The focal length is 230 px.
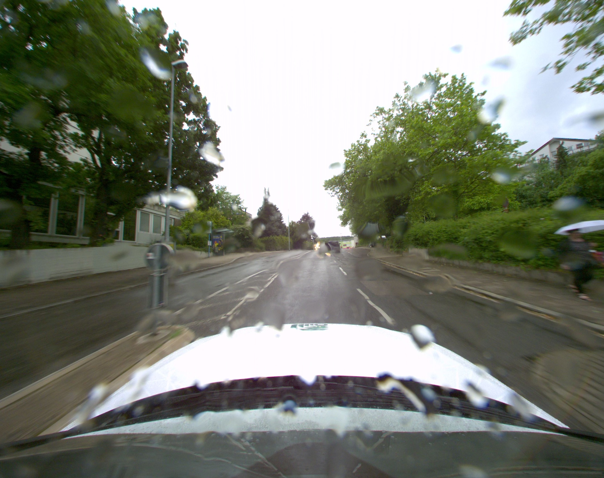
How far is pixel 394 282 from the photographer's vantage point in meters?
7.99

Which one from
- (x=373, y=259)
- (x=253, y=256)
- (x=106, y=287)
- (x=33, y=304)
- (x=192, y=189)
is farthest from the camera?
(x=253, y=256)

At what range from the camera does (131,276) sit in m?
9.88

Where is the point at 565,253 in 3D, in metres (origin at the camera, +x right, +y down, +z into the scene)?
(6.02, 0.36, 5.25)

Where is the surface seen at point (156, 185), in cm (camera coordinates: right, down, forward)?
(-890, -304, 1340)

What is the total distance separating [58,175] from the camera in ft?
28.9

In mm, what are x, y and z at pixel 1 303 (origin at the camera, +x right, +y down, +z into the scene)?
(-7556, 1608, 5594)

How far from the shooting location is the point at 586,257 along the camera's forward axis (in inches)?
201

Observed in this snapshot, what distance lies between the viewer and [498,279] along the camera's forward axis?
7418 mm

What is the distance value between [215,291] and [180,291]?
1.22 m

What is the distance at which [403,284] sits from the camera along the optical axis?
768cm

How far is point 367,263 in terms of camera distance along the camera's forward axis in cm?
1489

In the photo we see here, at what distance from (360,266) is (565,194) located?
32.1 meters

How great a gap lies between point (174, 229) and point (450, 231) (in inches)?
898

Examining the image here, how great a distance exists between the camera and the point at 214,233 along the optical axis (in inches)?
1044

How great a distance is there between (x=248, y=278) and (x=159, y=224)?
1852 cm

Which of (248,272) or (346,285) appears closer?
(346,285)

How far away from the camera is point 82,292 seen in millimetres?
6916

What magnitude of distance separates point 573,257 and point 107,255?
17095mm

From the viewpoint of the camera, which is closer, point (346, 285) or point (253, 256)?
point (346, 285)

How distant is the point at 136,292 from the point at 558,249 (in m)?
11.6

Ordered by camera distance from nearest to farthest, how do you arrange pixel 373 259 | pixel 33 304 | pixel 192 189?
pixel 33 304
pixel 192 189
pixel 373 259

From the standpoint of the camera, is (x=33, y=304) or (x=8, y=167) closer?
(x=33, y=304)
